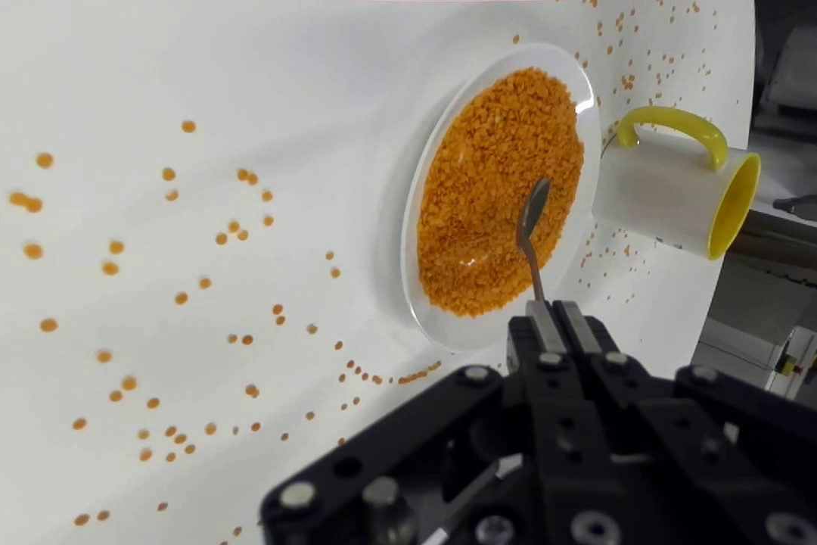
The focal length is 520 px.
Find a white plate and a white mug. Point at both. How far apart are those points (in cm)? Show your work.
White plate: pixel (460, 331), depth ≈ 32.5 cm
White mug: pixel (678, 182), depth ≈ 36.2 cm
Offset in the image plane ≈ 18.3 cm
Depth offset = 36.2 − 32.5 = 3.7 cm
Distance = √(offset in the image plane² + depth offset²) = √(18.3² + 3.7²) = 18.7 cm
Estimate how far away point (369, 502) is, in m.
0.083
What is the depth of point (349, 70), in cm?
21.6
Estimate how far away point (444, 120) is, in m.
0.242
